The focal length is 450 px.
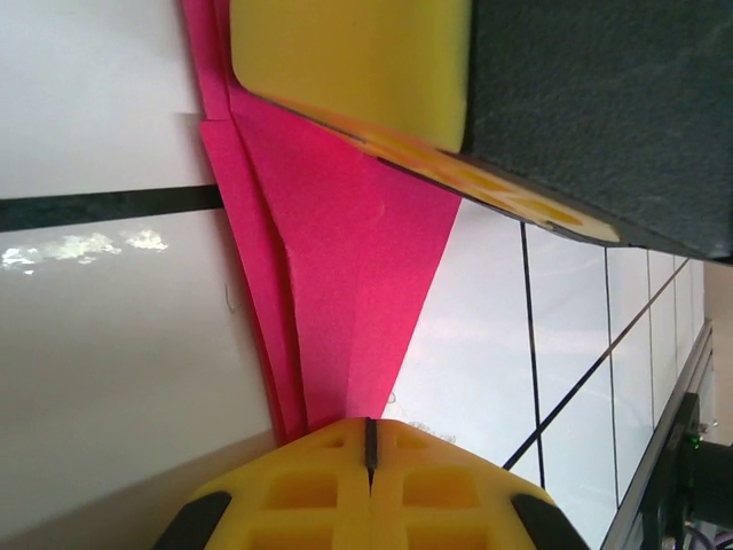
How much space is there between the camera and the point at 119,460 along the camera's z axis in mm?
65

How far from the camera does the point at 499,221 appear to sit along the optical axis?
151 millimetres

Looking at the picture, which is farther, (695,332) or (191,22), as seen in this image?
(695,332)

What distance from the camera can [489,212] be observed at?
14.5cm

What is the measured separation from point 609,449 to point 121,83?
283mm

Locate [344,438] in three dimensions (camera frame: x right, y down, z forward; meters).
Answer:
(-0.004, 0.029, 0.082)

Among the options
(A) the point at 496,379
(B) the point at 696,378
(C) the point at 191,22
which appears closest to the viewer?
(C) the point at 191,22

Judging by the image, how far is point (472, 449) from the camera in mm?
139

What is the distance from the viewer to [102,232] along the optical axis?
0.063m

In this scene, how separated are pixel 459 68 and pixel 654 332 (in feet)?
1.183

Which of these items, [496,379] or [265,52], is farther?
[496,379]

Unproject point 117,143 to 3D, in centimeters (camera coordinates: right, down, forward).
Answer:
(-3.5, -1.9, 6.4)

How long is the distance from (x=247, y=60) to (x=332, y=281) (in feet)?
0.143

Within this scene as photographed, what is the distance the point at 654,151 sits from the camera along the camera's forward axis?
48mm

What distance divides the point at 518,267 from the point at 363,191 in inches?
3.31

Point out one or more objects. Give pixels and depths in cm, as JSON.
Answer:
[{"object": "paper", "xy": [344, 287], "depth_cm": 9.4}]

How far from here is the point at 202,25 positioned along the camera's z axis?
0.231ft

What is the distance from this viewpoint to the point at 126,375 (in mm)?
66
